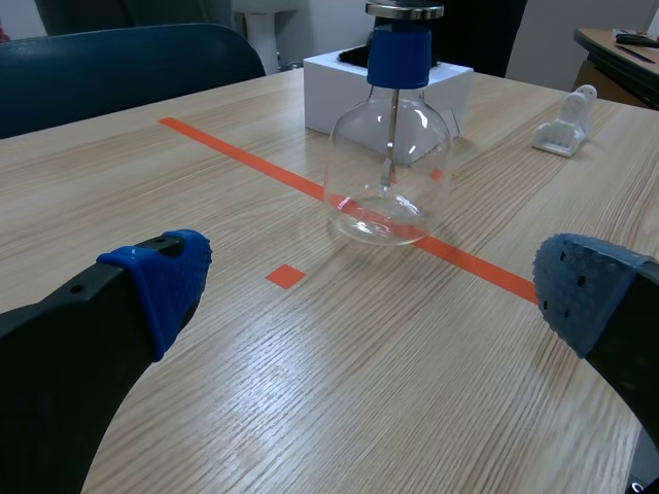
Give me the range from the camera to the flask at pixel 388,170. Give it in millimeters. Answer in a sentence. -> Along the camera's viewing axis, the flask at pixel 388,170 is 261 millimeters out.
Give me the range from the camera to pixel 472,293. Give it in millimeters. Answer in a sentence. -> From the viewpoint of this photo, pixel 472,293 is 267 millimeters away.
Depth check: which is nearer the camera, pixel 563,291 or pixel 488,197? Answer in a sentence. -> Of pixel 563,291 and pixel 488,197, the camera is closer to pixel 563,291.
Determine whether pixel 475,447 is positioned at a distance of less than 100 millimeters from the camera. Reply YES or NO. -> NO
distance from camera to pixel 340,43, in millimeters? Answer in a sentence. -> Pixel 340,43 is at a depth of 2612 millimeters.
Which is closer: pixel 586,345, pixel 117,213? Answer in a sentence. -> Comparing pixel 586,345 and pixel 117,213, the smaller distance from the camera belongs to pixel 586,345.
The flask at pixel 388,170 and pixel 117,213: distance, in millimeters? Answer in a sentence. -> The Euclidean distance from the flask at pixel 388,170 to pixel 117,213 measures 222 millimeters.
